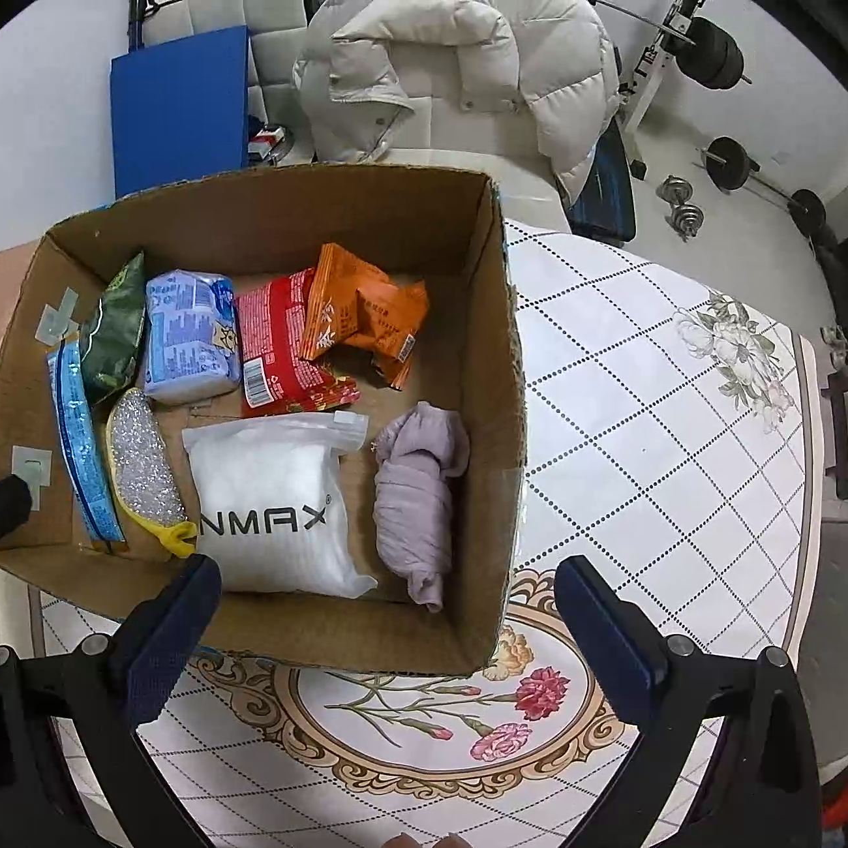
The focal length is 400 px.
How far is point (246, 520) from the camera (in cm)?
19.7
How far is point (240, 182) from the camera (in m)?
0.19
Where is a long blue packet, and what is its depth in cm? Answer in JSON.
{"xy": [79, 444], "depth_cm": 22.6}
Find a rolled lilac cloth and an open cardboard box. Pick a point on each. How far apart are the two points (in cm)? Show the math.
Rolled lilac cloth: pixel (419, 496), depth ≈ 21.5 cm
Open cardboard box: pixel (487, 314), depth ≈ 20.3 cm
Offset in the image plane ≈ 10.5 cm
Depth offset = 21.5 - 20.3 = 1.2 cm
Total distance = sqrt(offset in the image plane^2 + depth offset^2) = sqrt(10.5^2 + 1.2^2) = 10.6 cm
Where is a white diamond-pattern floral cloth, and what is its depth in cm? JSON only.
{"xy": [650, 457], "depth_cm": 26.3}
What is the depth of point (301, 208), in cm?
21.2
